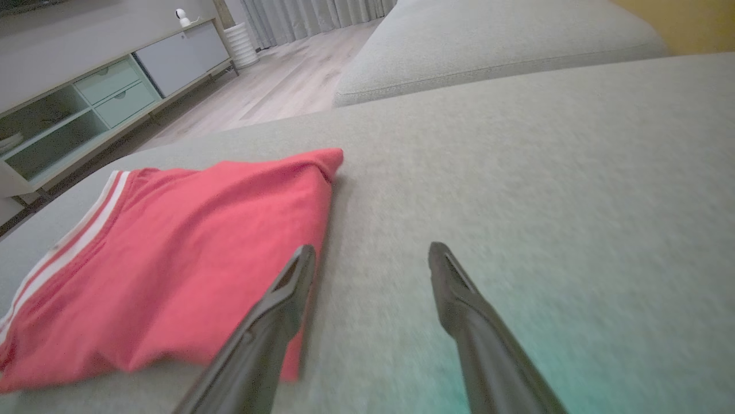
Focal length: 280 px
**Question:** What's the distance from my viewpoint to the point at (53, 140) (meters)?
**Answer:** 1.468 meters.

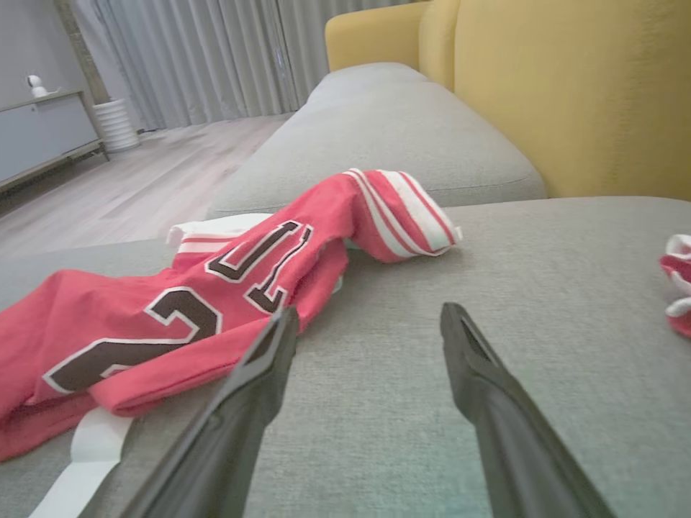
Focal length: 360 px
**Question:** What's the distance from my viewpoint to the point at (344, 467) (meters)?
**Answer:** 0.143 meters.

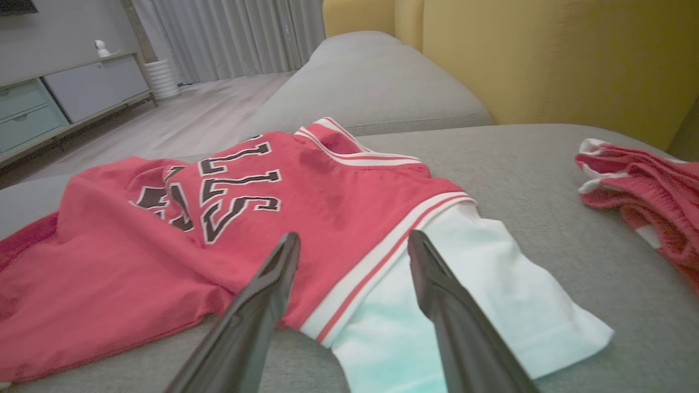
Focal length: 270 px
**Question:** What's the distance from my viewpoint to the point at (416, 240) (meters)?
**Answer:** 0.099 meters.

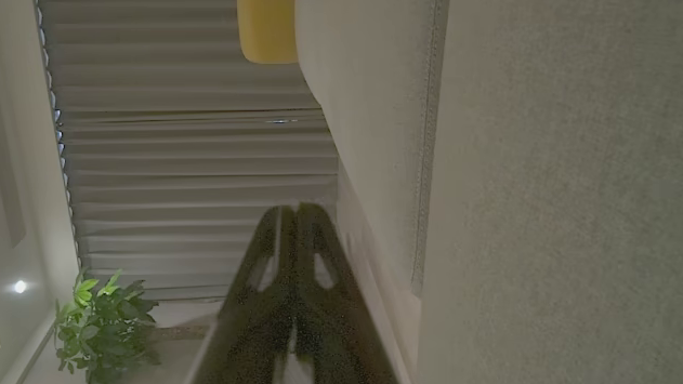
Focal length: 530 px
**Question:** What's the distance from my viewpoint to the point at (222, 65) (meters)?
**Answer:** 3.570 meters.

